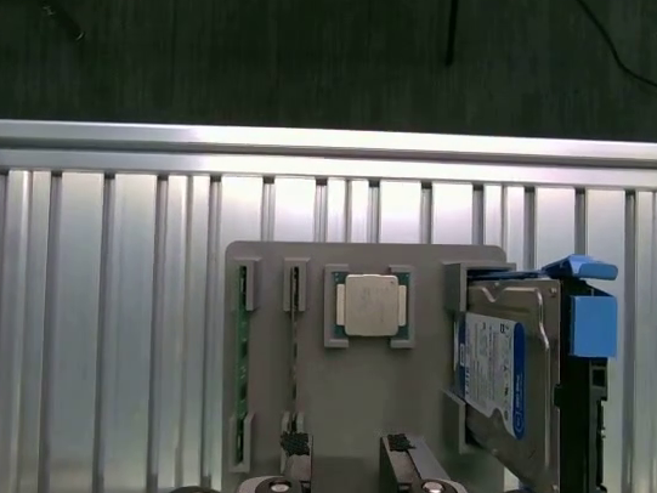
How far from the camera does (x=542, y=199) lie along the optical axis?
0.368 m

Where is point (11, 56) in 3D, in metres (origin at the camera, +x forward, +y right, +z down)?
(1.200, -0.795, -0.476)

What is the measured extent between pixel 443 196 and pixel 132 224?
234mm

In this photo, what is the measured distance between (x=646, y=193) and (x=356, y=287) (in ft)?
0.791

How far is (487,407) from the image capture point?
0.906 ft

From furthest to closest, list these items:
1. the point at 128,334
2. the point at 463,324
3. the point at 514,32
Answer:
the point at 514,32
the point at 128,334
the point at 463,324

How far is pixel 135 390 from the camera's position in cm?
34.2

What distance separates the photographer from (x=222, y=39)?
48.13 inches

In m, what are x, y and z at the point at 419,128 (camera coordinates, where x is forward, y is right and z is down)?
(1.230, 0.231, -0.300)

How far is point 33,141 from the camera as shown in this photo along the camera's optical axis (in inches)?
13.96

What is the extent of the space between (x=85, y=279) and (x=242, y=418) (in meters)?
0.153

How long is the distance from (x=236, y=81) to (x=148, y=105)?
0.737ft

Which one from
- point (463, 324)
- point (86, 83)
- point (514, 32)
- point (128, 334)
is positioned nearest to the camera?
point (463, 324)

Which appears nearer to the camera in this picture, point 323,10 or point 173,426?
point 173,426

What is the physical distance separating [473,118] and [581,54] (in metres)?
0.348

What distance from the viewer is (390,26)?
1.252m

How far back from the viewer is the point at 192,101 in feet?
3.941

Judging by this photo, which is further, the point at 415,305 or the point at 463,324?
the point at 415,305

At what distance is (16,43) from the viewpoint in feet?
3.950

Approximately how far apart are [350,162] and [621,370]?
0.858ft

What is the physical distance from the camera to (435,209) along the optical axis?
1.195 feet

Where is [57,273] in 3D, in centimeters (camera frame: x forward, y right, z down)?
(34.6, -19.9, 2.0)

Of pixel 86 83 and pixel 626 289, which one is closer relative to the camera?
pixel 626 289
